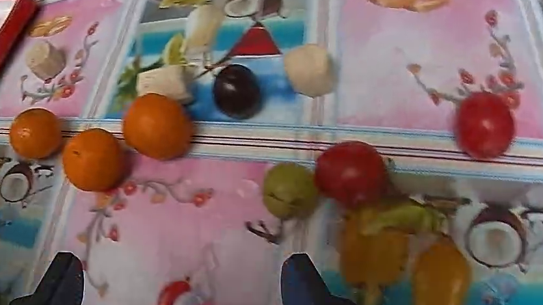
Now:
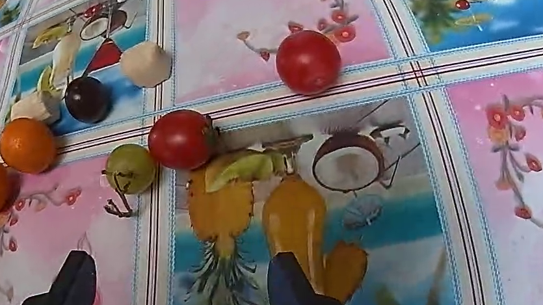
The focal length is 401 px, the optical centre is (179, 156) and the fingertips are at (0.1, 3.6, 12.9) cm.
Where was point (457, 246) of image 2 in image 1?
out of view
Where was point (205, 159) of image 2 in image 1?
[368, 198]
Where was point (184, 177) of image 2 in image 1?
[339, 212]
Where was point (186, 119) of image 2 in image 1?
[363, 153]
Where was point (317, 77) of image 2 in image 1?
[495, 147]
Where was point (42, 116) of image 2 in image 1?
[178, 96]
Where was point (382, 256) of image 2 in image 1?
out of view
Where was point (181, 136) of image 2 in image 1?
[354, 171]
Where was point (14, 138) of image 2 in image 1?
[144, 116]
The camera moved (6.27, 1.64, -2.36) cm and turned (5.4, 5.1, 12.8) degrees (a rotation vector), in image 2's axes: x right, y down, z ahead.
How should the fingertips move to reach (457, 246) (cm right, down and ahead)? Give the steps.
Same point in image 1: out of view, so can't triangulate
Depth by eye ≈ 13.5 cm
Right of the camera ≈ 11.6 cm
Down from the camera ≈ 3.8 cm
Offset = (right, down, depth) − fingertips = (11.6, 3.8, 13.5) − (0.1, 3.6, 12.9) = (11.5, 0.2, 0.6) cm
Between the fingers? no
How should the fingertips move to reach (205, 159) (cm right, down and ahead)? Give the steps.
Same point in image 1: (368, 198)
Lens distortion: too large to triangulate
Depth by eye ≈ 19.0 cm
Right of the camera = (x − centre x) × depth ÷ focal length = (205 − 179) × 19.0 ÷ 401 = 1.2 cm
Down from the camera = (y − centre y) × depth ÷ focal length = (159 − 156) × 19.0 ÷ 401 = 0.1 cm
Offset = (right, down, depth) − fingertips = (1.2, 0.1, 19.0) − (0.1, 3.6, 12.9) = (1.1, -3.5, 6.1) cm
Between the fingers? no
